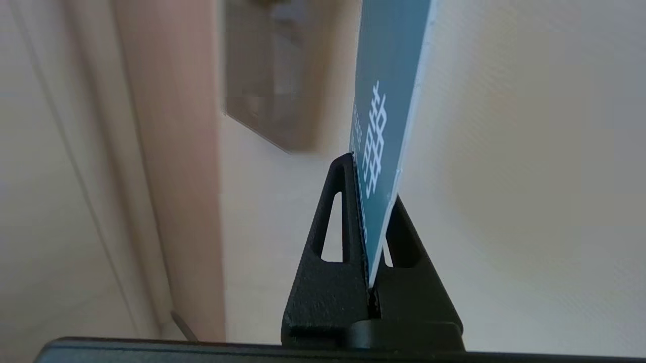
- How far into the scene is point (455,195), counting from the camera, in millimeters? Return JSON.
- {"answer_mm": 165}
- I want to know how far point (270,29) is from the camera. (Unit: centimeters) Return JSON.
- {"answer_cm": 18.9}
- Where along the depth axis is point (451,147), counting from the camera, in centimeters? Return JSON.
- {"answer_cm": 15.7}
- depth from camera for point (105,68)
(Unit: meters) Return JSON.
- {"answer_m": 0.475}
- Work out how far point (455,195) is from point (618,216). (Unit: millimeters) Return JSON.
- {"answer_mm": 63}
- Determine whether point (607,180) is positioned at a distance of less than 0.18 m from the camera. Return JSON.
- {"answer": true}
